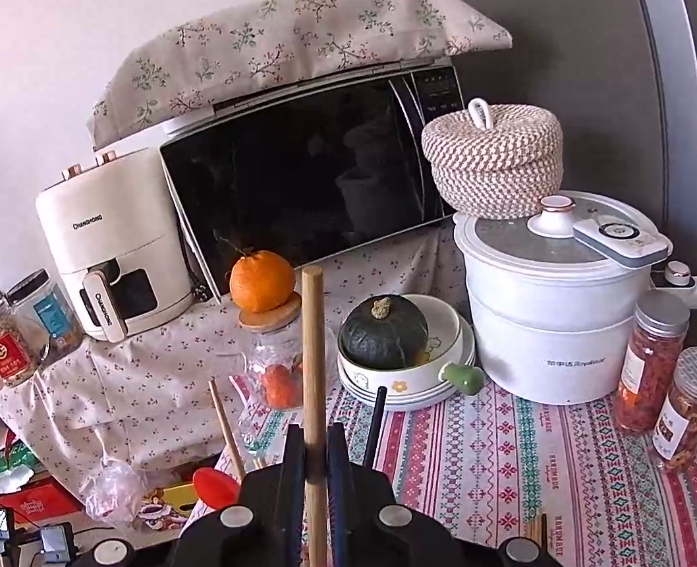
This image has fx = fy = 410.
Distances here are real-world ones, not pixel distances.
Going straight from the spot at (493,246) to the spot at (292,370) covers 306 millimeters.
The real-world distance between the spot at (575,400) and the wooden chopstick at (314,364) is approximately 376 millimeters.
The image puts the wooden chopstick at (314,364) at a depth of 125 millimeters.
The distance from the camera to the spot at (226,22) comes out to 429 millimeters.
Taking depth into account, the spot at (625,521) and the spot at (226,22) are 701 millimeters apart.
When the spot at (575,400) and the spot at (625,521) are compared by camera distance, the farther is the spot at (575,400).
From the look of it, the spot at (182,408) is 643 millimeters from the camera.
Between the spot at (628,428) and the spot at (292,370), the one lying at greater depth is the spot at (292,370).
